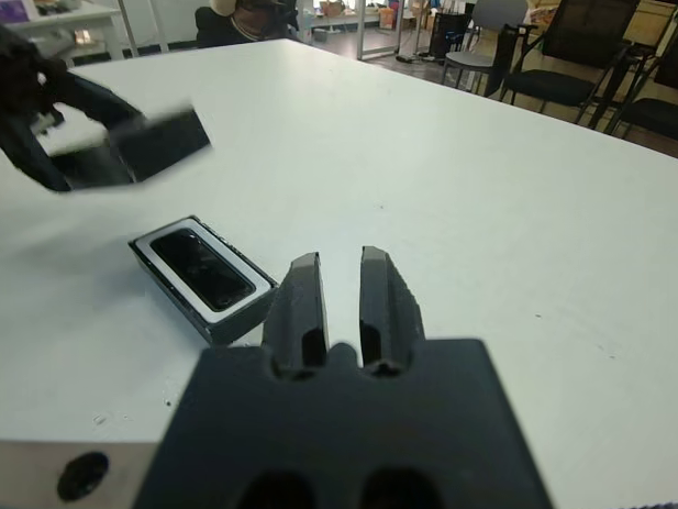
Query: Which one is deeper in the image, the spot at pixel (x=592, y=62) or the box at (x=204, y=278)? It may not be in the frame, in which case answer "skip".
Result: The spot at pixel (x=592, y=62)
